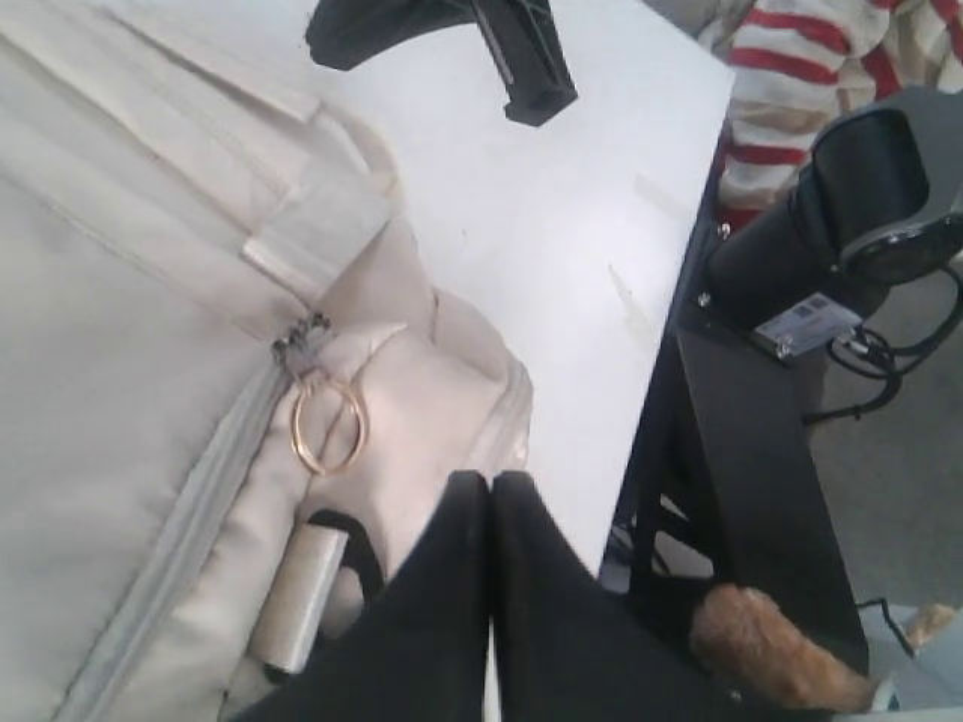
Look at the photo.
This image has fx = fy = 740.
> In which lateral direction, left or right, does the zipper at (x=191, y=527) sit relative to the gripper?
left
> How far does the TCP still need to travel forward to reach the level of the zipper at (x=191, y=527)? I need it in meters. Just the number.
0.068
